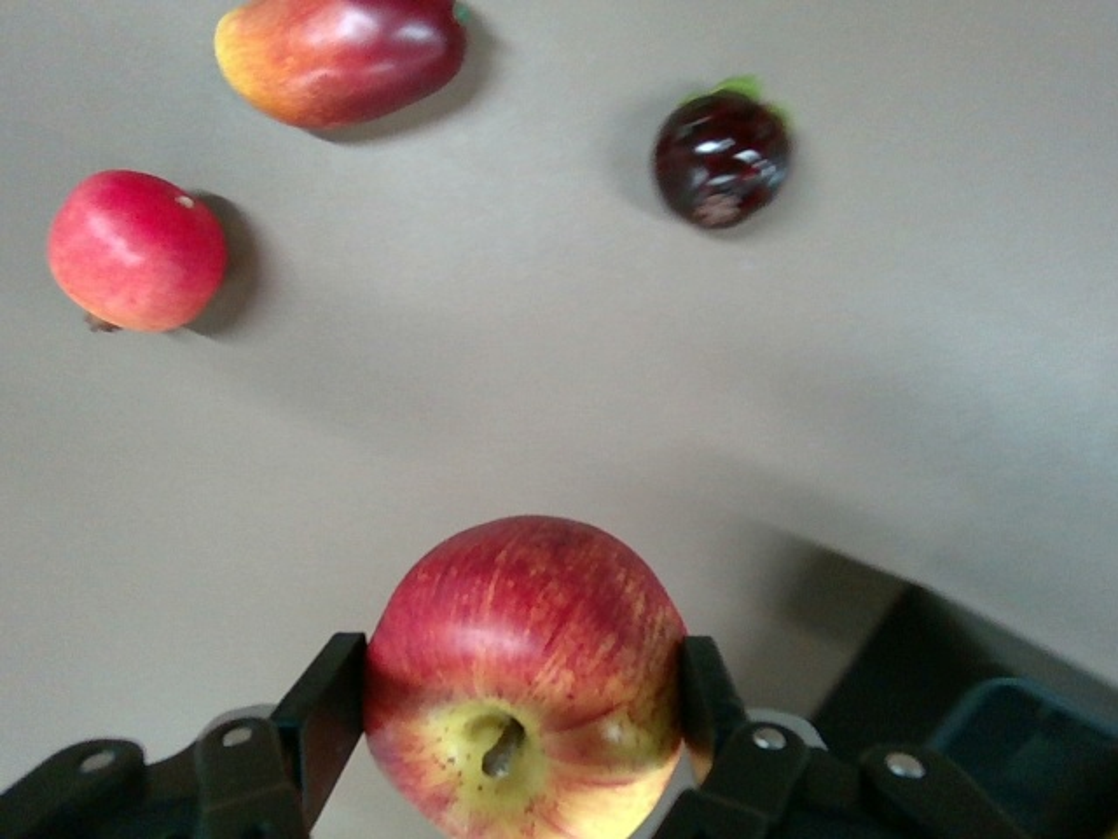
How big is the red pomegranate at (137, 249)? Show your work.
True size ~ 7.7 cm
Edges: (94, 316), (179, 188)
Size in pixels = sqrt((179 - 94)**2 + (316 - 188)**2) = 154 px
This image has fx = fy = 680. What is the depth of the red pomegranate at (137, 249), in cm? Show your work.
Distance = focal length * true size / size in pixels = 680 * 7.7 / 154 = 34.0 cm
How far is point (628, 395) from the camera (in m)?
0.37
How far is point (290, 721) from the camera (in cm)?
11.8
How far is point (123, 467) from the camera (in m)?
0.42
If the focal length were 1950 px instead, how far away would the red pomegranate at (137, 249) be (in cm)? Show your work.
Distance = focal length * true size / size in pixels = 1950 * 7.7 / 154 = 97.5 cm
